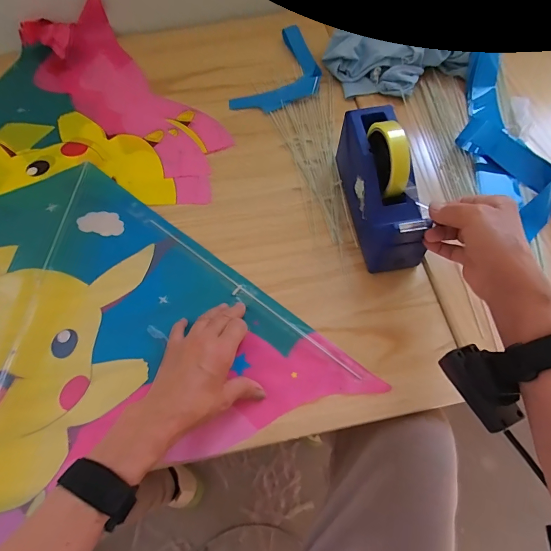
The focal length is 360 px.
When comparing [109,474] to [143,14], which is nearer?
[109,474]

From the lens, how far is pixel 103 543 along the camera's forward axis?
761 mm

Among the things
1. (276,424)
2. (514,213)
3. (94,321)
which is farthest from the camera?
(94,321)

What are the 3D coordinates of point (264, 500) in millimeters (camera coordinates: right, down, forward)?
(-26, 512, 815)

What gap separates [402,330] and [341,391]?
0.349ft

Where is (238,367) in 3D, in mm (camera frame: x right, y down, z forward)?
(-45, 112, 436)

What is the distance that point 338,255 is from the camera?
49.2 centimetres

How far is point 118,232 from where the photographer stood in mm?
524

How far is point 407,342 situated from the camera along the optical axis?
1.421 ft

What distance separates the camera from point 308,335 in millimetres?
446

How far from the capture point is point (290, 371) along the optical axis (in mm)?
434

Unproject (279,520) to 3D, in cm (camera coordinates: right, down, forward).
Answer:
(0.9, 54.1, 79.1)

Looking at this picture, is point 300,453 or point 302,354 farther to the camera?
point 300,453

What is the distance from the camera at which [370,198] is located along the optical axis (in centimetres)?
44.6

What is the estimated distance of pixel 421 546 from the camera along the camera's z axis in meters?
0.352

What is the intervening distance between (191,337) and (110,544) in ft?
2.242

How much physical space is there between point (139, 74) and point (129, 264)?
0.386 metres

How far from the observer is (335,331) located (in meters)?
0.450

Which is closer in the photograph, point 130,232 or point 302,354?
point 302,354

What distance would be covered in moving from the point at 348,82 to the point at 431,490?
607 millimetres

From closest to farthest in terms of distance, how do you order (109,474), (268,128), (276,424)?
(109,474) < (276,424) < (268,128)

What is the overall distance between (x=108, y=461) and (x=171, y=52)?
0.659m

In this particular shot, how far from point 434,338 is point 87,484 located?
1.259 ft
